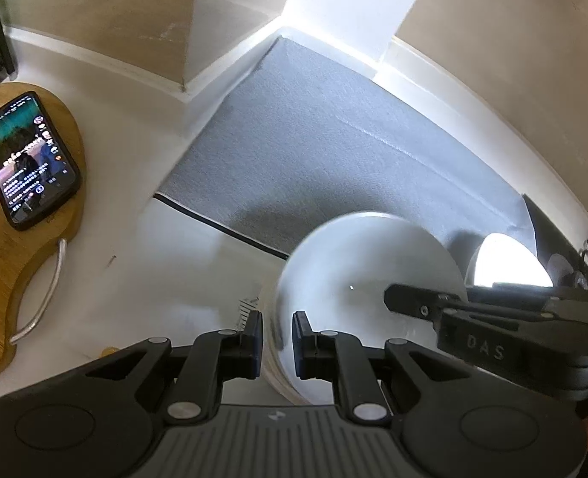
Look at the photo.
<question>How far off is the spot at (85,273) from whoever took this picture (centimetres)? Leave out the unit.</question>
<answer>21.6</answer>
<question>how far the spot at (509,230) from the spot at (370,262)
In centimetres, please. Leave out the unit.</question>
<answer>36.3</answer>
<question>depth check: the spot at (370,262) beyond the spot at (333,119)?</question>
<answer>nope</answer>
<question>Which has the larger depth value, the spot at (341,157) or the spot at (466,154)?</question>
<answer>spot at (466,154)</answer>
<question>does the camera sit more than 85 cm from the spot at (509,230)</question>
<answer>nope</answer>
<question>Work out how far the spot at (333,41) is from the camera's viewpoint. In centimetres, please. Leave out the unit.</question>
<answer>37.8</answer>
<question>In the actual world, the spot at (333,119) is how far from the spot at (466,154) (centimetres)? Leave out the unit.</question>
<answer>23.4</answer>
